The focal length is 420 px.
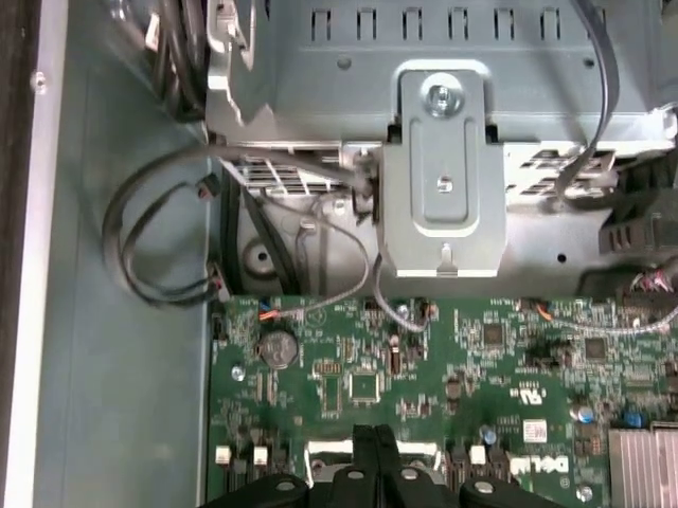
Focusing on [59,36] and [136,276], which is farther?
[136,276]

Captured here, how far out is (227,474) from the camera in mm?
233

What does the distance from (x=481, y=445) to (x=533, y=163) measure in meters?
0.155

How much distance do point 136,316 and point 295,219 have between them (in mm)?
126

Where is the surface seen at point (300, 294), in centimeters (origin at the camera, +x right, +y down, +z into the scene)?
(-2.4, 2.2, 26.0)

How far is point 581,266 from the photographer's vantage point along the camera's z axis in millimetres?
257

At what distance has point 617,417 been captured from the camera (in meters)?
0.234

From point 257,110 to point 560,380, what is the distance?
0.713ft

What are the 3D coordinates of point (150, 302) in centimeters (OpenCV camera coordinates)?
(-7.2, 1.6, 15.9)

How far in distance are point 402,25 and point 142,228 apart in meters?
0.131

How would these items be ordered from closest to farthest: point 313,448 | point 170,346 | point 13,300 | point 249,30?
point 13,300
point 249,30
point 170,346
point 313,448

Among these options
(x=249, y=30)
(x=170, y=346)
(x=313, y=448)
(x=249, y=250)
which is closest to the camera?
(x=249, y=30)

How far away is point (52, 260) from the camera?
118 mm

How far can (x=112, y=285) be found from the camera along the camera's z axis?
0.147 m

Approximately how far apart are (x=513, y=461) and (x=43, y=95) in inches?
9.77

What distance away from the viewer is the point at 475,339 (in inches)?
9.47

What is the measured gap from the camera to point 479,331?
0.791 ft

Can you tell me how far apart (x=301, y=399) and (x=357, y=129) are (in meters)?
0.153

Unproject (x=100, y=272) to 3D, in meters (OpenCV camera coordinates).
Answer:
(-0.081, 0.005, 0.140)

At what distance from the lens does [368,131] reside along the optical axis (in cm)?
17.1

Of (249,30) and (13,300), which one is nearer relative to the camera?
(13,300)

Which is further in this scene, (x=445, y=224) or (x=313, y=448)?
(x=313, y=448)

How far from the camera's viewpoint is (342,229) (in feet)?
0.862
